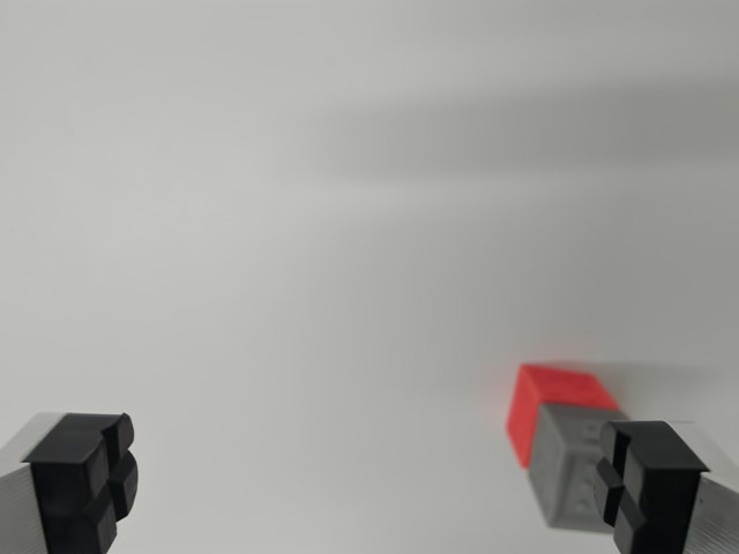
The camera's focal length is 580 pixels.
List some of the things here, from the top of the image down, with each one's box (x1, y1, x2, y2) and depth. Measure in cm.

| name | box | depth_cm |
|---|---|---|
| red block | [507, 365, 619, 467] | 39.8 |
| gray block | [529, 404, 627, 532] | 33.0 |

